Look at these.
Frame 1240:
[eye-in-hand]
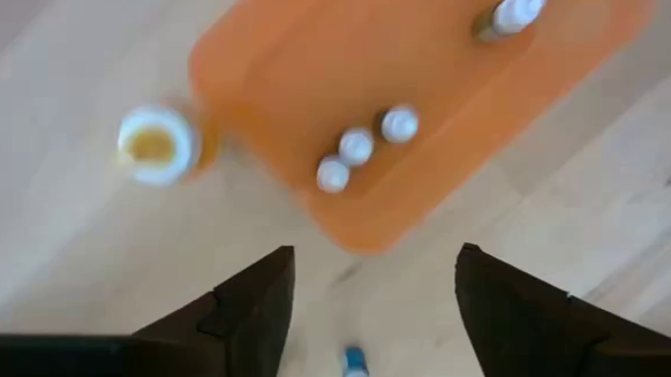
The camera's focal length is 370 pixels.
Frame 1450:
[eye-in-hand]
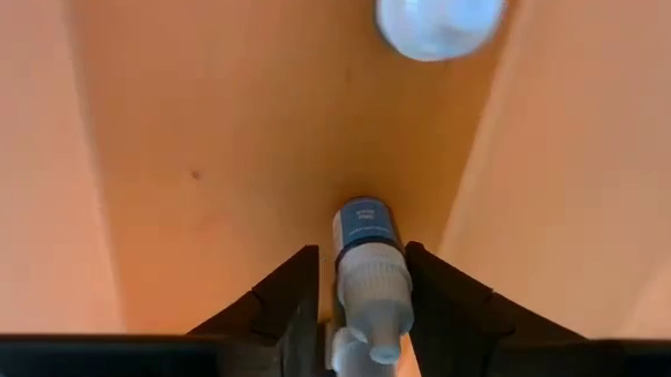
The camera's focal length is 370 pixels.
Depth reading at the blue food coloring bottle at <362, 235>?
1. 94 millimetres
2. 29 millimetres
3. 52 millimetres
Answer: 1
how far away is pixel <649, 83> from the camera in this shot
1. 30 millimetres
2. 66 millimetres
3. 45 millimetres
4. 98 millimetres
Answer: 4
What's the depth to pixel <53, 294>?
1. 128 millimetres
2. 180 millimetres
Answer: 1
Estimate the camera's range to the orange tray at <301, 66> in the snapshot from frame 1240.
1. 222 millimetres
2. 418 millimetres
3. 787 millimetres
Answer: 1
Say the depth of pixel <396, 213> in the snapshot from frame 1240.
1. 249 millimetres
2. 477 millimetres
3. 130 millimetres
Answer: 1
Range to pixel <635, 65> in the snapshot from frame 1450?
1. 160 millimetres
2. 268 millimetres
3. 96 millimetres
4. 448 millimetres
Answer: 3
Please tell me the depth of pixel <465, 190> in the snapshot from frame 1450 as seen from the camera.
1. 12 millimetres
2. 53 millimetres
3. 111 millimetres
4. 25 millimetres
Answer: 3
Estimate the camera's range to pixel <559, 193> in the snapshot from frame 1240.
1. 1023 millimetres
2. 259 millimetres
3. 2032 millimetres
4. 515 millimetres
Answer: 2
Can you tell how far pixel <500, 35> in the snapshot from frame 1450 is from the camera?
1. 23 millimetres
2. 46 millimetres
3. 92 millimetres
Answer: 3
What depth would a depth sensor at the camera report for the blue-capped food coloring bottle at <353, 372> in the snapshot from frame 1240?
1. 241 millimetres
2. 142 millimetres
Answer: 1
